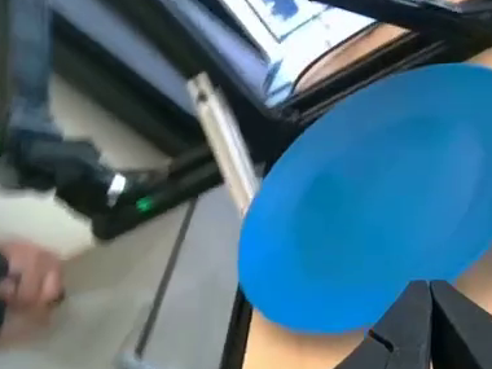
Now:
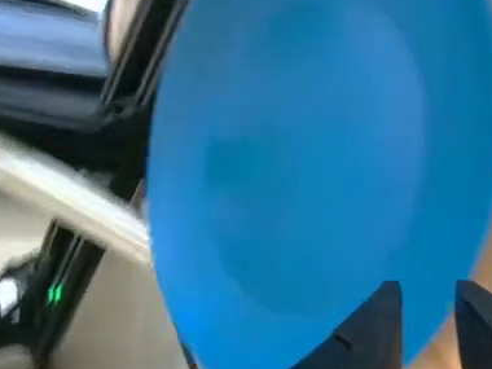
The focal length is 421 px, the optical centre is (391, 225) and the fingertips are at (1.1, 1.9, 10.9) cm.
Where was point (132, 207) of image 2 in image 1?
[255, 173]
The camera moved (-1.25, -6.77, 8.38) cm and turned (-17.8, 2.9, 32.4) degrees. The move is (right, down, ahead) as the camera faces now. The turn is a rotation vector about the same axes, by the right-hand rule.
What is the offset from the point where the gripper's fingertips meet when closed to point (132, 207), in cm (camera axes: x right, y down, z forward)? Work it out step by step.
Match in image 1: (255, 173)
Lens distortion: small
With the camera's turn undone = (255, 173) rotated by (17.8, -2.9, -32.4) degrees = (178, 133)
Shift in y = 133 - 207 = -74 px
Pixels from centre = 133 - 225 = -92 px
Depth = (focal length * move down - pixels from centre * move ahead) / shift = (421 * (-6.77) - (-92) * 8.38) / (-74) = (-2850.17 - (-770.96)) / (-74) = -2079.21 / (-74) = 28.1 cm
Right of the camera: about -17.5 cm
Down from the camera: about -1.2 cm
From the fingertips = (right, down, depth) - fingertips = (-17.5, -1.2, 28.1) - (1.1, 1.9, 10.9) = (-18.6, -3.1, 17.2) cm
Between the fingers? no
